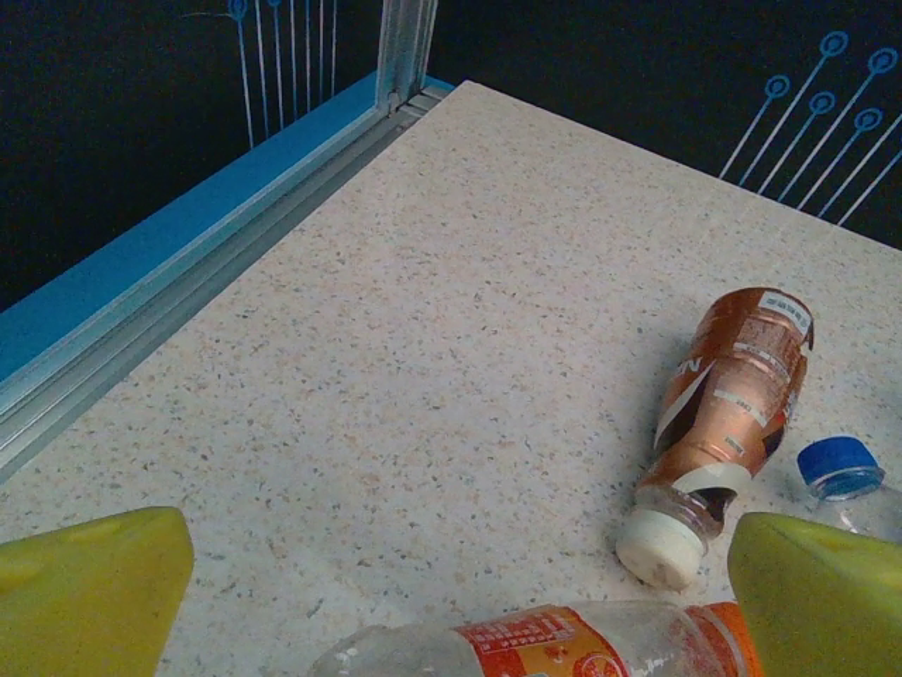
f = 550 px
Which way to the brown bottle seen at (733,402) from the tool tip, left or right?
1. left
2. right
2
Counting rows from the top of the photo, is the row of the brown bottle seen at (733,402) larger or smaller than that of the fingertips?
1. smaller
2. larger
1
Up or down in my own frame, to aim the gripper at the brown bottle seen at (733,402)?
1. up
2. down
2
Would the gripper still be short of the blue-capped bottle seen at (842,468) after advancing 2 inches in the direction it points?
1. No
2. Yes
2
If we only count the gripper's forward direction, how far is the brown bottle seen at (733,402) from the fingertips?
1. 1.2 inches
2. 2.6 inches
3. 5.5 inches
3
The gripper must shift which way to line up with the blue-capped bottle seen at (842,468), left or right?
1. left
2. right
2
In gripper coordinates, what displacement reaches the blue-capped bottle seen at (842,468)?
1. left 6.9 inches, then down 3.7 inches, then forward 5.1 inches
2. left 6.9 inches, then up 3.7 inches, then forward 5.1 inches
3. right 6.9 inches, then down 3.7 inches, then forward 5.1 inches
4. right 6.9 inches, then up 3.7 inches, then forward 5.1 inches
3
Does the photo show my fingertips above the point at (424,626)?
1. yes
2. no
1
